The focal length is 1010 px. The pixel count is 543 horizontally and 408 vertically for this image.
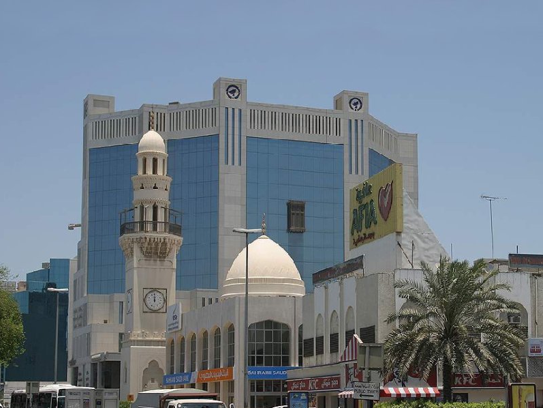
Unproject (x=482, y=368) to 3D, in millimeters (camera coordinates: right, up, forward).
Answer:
(9059, -7028, 43472)

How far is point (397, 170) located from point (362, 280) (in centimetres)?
604

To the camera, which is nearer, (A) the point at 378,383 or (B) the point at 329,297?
(A) the point at 378,383

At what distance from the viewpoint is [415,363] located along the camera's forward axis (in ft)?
143

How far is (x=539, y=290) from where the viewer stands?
51348 millimetres

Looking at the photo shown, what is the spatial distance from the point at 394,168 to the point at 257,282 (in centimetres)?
2136

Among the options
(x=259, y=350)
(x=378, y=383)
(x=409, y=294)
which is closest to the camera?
(x=378, y=383)

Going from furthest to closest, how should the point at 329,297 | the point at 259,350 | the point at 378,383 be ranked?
the point at 259,350, the point at 329,297, the point at 378,383

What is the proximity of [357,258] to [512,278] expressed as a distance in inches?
327

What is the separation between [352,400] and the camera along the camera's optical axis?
170 ft

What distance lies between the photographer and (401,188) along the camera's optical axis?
52659 mm

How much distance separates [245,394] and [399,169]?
46.4 ft

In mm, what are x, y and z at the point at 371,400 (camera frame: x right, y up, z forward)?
(2353, -4602, 23813)

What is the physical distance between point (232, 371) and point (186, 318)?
11.7 m

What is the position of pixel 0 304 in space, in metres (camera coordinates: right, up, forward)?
(-17.52, -6.50, 65.49)

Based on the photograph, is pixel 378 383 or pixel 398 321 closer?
pixel 378 383

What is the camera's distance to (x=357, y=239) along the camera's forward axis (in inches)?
2319

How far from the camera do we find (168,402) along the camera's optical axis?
37592 millimetres

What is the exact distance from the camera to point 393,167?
53065mm

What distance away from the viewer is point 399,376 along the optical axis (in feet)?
143

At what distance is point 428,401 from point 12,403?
96.9ft

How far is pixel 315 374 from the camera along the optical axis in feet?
188

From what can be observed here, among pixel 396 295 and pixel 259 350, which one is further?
pixel 259 350
